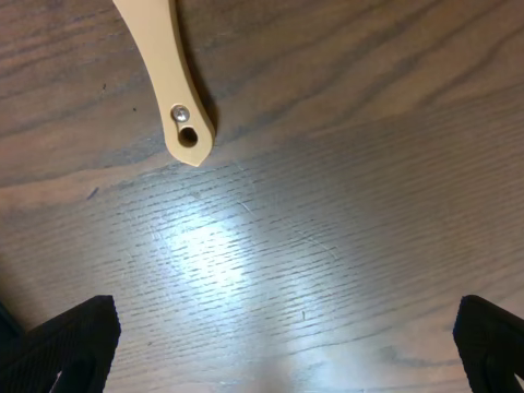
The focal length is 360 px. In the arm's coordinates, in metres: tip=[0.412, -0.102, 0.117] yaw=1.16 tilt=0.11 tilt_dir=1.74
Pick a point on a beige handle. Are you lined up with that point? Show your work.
Beige handle: at (150, 16)
Going straight down, the gripper lands at: (265, 176)
Gap right in the picture ≈ -0.053 m
Gap up in the picture ≈ 0.085 m
Picture right, in the arm's axes = (cos(yaw), sin(yaw)) = (cos(1.16), sin(1.16)) = (0.399, 0.917)
Picture up, in the arm's axes = (-sin(yaw), cos(yaw)) = (-0.917, 0.399)
Move = gap right × picture right + gap up × picture up = -0.053 × (0.399, 0.917) + 0.085 × (-0.917, 0.399) = (-0.099, -0.015) m
Goal = tip + move = (0.412, -0.102) + (-0.099, -0.015) = (0.313, -0.117) m
Length of the move = √((-0.099)² + (-0.015)²) = 0.100 m
Lined up (within 0.02 m)? 0.100 ≥ 0.02, so no
